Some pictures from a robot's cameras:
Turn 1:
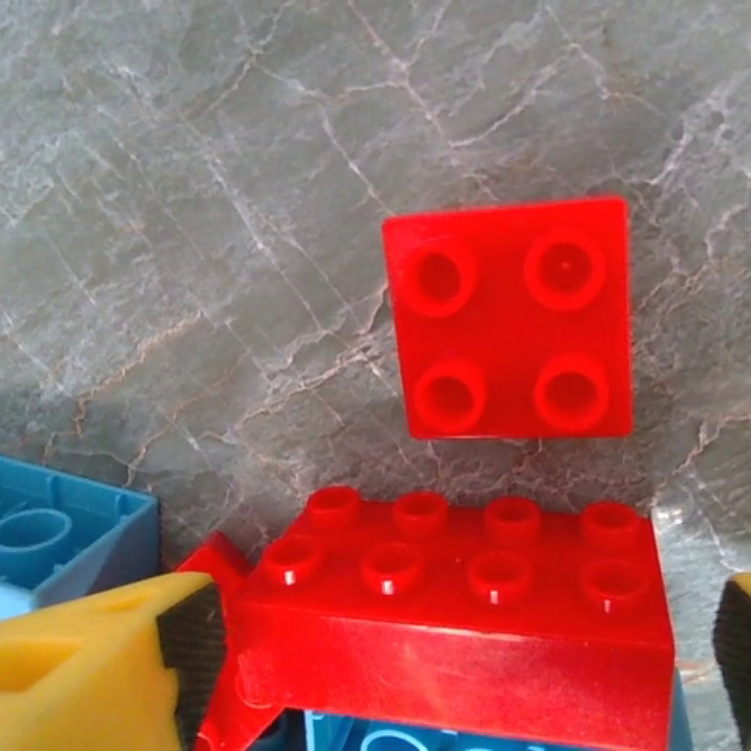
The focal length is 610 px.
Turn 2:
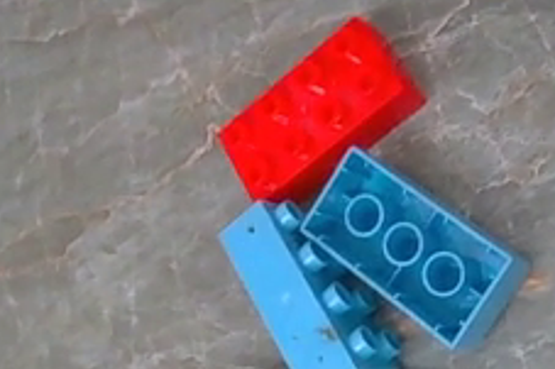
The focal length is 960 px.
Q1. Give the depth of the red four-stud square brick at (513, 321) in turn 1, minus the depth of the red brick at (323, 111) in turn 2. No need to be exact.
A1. -9 inches.

